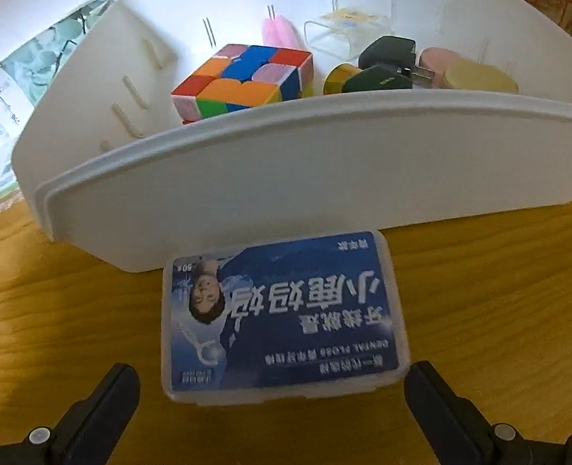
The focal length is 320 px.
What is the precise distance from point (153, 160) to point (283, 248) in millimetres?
57

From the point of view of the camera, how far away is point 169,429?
11.6 cm

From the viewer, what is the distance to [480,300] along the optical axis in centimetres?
13.0

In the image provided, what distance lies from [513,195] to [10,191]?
1.295 ft

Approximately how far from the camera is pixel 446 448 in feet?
0.22

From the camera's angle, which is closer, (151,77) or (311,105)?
(311,105)

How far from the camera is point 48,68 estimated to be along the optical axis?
0.23 m

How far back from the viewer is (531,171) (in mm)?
113

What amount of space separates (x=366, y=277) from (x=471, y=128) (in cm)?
6.3

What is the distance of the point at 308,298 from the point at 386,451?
75 millimetres

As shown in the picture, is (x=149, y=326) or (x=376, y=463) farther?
(x=149, y=326)

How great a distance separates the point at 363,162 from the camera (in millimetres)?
101

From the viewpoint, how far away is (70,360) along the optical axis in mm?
136

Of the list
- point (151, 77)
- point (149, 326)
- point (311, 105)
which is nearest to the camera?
point (311, 105)

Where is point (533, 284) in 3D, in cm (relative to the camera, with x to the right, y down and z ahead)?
(13.2, 2.2, 13.0)

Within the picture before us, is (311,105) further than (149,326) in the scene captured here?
No

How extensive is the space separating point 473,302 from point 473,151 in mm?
72

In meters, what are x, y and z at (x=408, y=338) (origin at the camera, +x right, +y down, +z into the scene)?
(0.054, 0.045, 0.126)

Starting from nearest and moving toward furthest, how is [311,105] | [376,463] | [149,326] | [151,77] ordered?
[311,105]
[376,463]
[149,326]
[151,77]

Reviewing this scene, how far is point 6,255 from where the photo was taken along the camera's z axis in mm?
184

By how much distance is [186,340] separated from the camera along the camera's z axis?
10.4 centimetres

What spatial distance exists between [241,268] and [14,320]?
0.591 ft

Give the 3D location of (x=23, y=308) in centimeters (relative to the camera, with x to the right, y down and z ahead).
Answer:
(-17.8, 4.5, 15.7)
